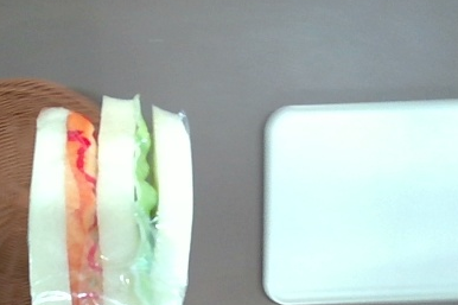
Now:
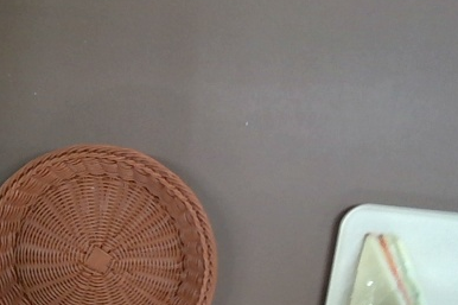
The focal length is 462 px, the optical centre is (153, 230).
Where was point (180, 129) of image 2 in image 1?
[90, 57]
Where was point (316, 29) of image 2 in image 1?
out of view
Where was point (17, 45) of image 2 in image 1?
out of view
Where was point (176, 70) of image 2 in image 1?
out of view
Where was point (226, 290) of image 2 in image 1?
hidden
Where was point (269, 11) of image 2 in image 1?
out of view
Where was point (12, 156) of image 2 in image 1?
out of view
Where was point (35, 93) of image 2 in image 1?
out of view
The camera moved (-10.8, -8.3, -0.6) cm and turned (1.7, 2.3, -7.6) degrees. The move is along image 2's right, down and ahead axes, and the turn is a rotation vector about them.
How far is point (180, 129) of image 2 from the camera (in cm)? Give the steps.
Same point in image 1: (90, 57)
Lens distortion: small
Without the rotation = (90, 57) rotated by (-1.7, -2.3, 7.6) degrees = (94, 64)
Parallax in x = 94 - 180 = -86 px
Pixels from centre = 94 - 153 = -59 px
Depth = (focal length · move right - pixels from centre · move ahead) / parallax = (462 · (-10.8) - (-59) · (-0.6)) / (-86) = (-4989.6 - 35.4) / (-86) = -5025 / (-86) = 58.4 cm
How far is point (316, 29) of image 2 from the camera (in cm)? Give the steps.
Same point in image 1: out of view, so can't triangulate
Estimated depth ≈ 56.5 cm
